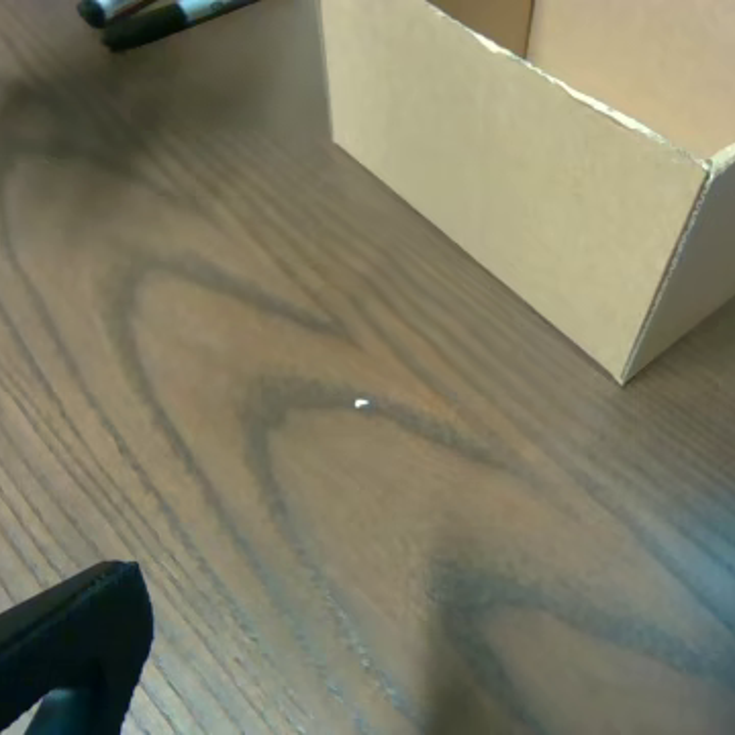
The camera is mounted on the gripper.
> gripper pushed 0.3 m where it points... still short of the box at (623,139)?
Nope
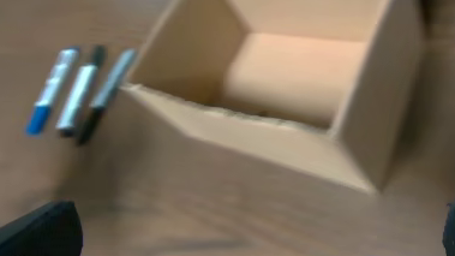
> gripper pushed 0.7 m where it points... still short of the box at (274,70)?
Nope
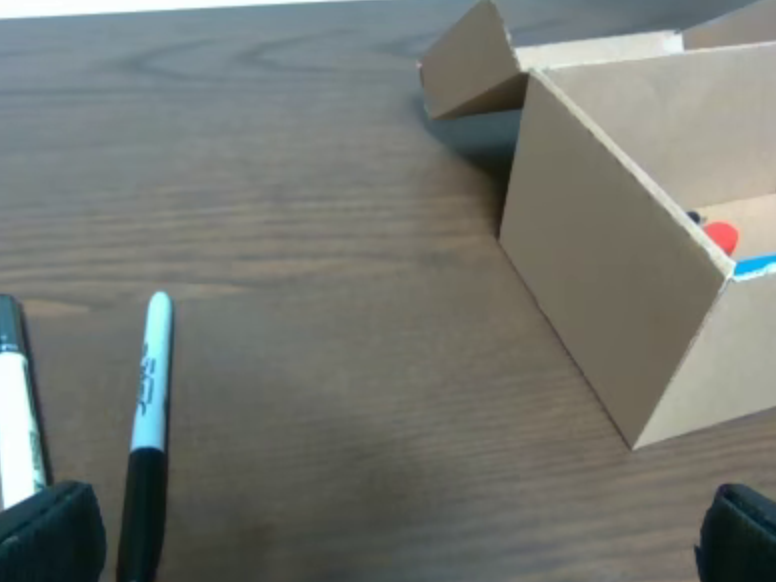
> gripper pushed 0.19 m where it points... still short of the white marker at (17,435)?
Nope
